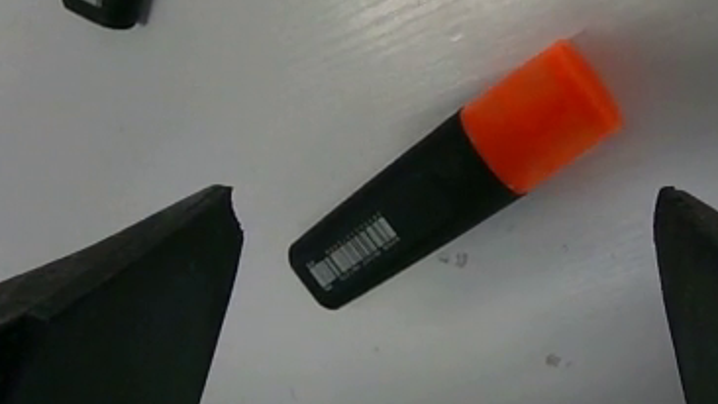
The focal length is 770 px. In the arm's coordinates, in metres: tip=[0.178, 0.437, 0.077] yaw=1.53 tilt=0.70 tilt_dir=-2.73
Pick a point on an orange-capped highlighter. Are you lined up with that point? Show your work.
Orange-capped highlighter: at (550, 108)
Going straight down, the gripper lands at: (511, 150)
Offset right in the image ≈ 0.009 m
Offset up in the image ≈ 0.010 m
Image right, in the arm's axes = (cos(yaw), sin(yaw)) = (cos(1.53), sin(1.53)) = (0.041, 0.999)
Image up, in the arm's axes = (-sin(yaw), cos(yaw)) = (-0.999, 0.041)
Move = offset right × image right + offset up × image up = 0.009 × (0.041, 0.999) + 0.010 × (-0.999, 0.041) = (-0.010, 0.009) m
New position = tip + move = (0.178, 0.437) + (-0.010, 0.009) = (0.168, 0.446) m
Distance to move = √((-0.010)² + 0.009²) = 0.013 m
Lined up (within 0.02 m)? 0.013 < 0.02, so yes
